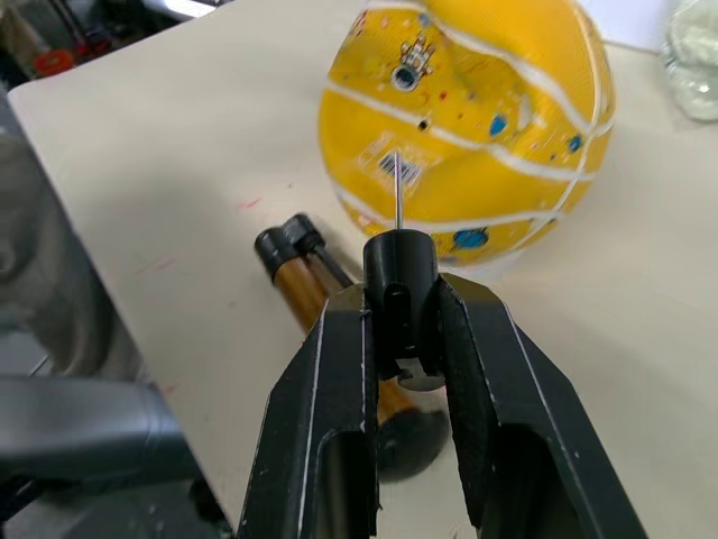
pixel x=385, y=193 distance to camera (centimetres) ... 25
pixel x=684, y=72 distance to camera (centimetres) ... 35
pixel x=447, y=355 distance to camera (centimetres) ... 8
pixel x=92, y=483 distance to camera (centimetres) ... 40
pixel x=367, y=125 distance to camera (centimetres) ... 26
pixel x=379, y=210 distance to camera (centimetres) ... 24
